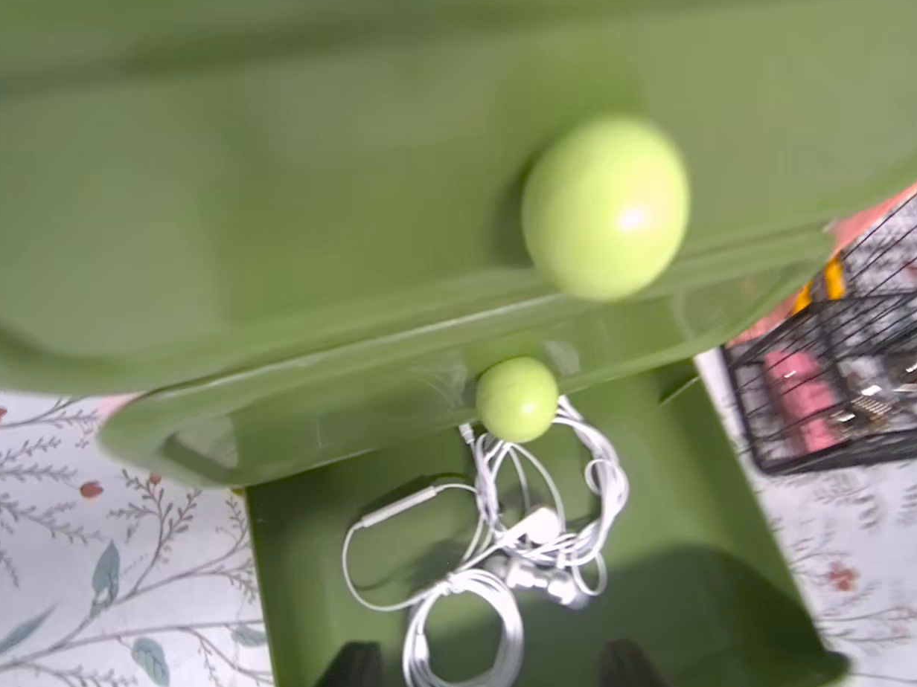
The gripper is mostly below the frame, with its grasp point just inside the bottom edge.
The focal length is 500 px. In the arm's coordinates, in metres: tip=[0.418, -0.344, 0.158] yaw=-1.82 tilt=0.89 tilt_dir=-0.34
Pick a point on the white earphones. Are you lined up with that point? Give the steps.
White earphones: pixel (511, 546)
Where the gripper would land if lowered vertically: (450, 638)
Offset right in the picture ≈ 0.027 m
Offset up in the picture ≈ 0.036 m
Picture right, in the arm's axes = (cos(yaw), sin(yaw)) = (cos(-1.82), sin(-1.82)) = (-0.247, -0.969)
Picture up, in the arm's axes = (-sin(yaw), cos(yaw)) = (0.969, -0.247)
Move = offset right × picture right + offset up × picture up = 0.027 × (-0.247, -0.969) + 0.036 × (0.969, -0.247) = (0.028, -0.035) m
Target = tip + move = (0.418, -0.344) + (0.028, -0.035) = (0.446, -0.379) m
Length of the move = √(0.028² + (-0.035)²) = 0.045 m
Lined up (within 0.02 m)? 0.045 ≥ 0.02, so no
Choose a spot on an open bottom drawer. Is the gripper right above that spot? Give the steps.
Open bottom drawer: pixel (758, 554)
Where the gripper would land if lowered vertically: (450, 638)
Offset right in the picture ≈ 0.128 m
Offset up in the picture ≈ 0.031 m
Picture right, in the arm's axes = (cos(yaw), sin(yaw)) = (cos(-1.82), sin(-1.82)) = (-0.247, -0.969)
Picture up, in the arm's axes = (-sin(yaw), cos(yaw)) = (0.969, -0.247)
Move = offset right × picture right + offset up × picture up = 0.128 × (-0.247, -0.969) + 0.031 × (0.969, -0.247) = (-0.002, -0.132) m
Target = tip + move = (0.418, -0.344) + (-0.002, -0.132) = (0.416, -0.476) m
Length of the move = √((-0.002)² + (-0.132)²) = 0.132 m
Lined up (within 0.02 m)? 0.132 ≥ 0.02, so no
